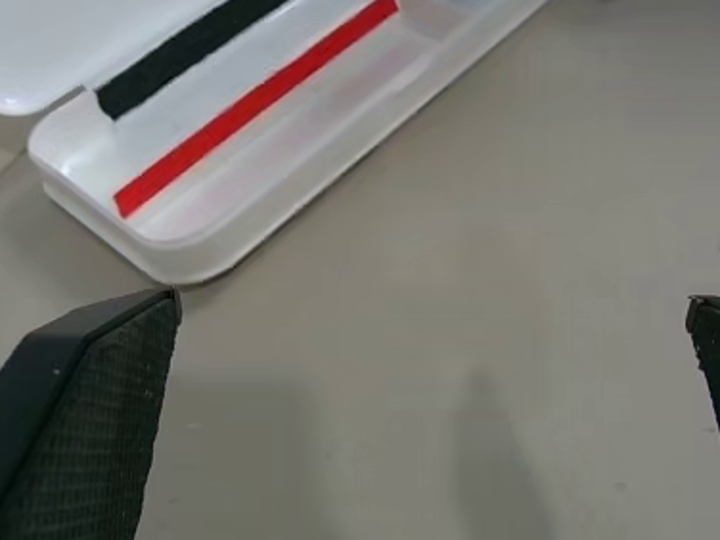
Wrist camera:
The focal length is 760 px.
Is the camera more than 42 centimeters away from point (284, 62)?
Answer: No
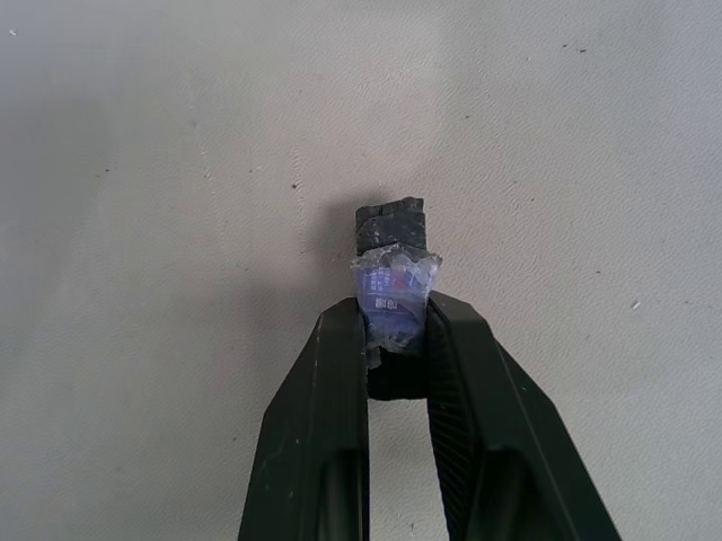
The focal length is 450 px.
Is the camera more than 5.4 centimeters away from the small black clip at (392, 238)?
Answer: Yes
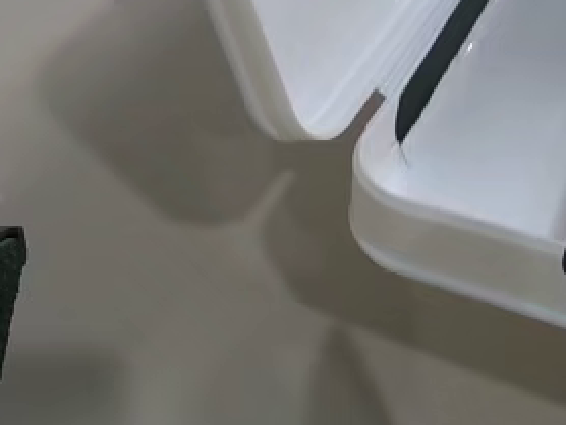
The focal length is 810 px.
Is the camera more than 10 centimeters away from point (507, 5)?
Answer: Yes
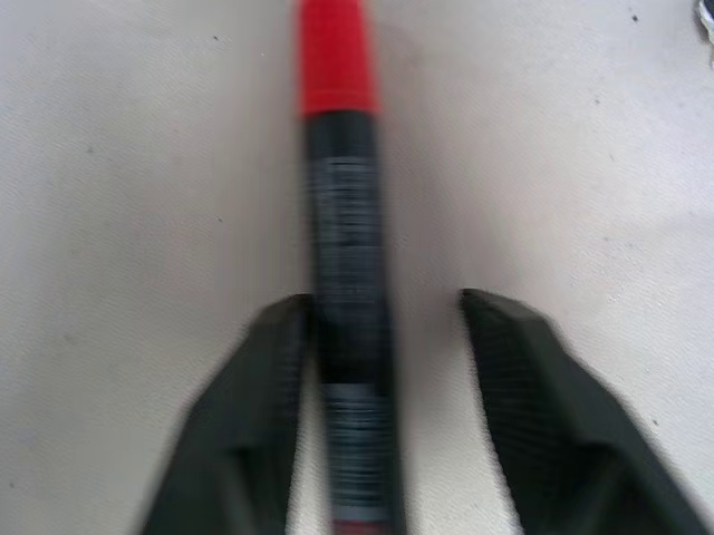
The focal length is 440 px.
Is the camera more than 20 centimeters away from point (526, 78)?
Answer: No
